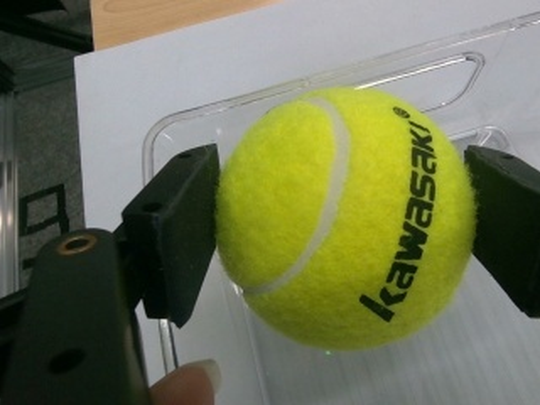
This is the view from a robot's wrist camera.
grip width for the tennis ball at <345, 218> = 6.7 centimeters
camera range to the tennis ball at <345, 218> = 8.1 centimeters
